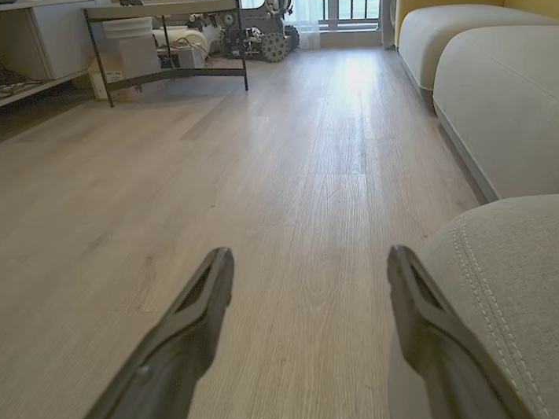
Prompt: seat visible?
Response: Yes.

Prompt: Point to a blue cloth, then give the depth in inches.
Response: Not in this picture.

